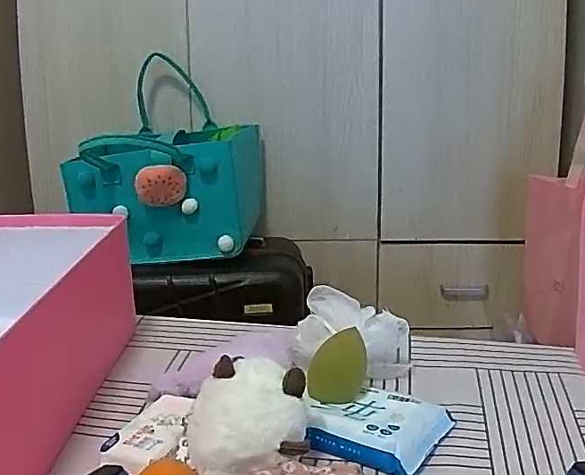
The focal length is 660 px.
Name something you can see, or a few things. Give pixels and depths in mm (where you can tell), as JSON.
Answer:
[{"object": "black case", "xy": [226, 282], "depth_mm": 1099}, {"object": "white mesh puff", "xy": [387, 341]}, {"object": "pink tote", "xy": [584, 265], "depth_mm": 800}, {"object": "green sponge", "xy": [338, 372], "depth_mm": 452}, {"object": "teal felt bag", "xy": [164, 192], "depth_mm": 1055}, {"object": "striped table", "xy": [512, 416], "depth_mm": 456}]

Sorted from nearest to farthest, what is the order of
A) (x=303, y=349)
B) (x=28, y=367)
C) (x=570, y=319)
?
1. (x=28, y=367)
2. (x=303, y=349)
3. (x=570, y=319)

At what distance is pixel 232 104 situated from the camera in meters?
1.227

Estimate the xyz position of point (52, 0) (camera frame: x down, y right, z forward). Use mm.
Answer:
(-470, -469, 1180)

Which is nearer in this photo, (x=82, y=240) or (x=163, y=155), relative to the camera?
(x=82, y=240)

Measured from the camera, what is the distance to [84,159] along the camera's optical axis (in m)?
0.994

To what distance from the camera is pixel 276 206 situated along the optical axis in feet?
4.203

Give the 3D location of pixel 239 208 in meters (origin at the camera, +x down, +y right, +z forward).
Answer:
(-0.049, -0.087, 1.091)

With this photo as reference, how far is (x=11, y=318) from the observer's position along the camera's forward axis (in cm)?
60.7

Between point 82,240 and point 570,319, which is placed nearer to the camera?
point 82,240

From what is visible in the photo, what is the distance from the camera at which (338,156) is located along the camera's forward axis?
48.97 inches

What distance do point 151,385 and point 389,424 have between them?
200 millimetres

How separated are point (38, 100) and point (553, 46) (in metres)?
0.993

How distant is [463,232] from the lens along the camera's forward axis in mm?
1277

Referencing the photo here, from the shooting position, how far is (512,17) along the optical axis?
114.2 cm

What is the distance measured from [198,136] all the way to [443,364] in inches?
30.61

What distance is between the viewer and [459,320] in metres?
1.337

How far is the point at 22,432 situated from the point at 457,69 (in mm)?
1029
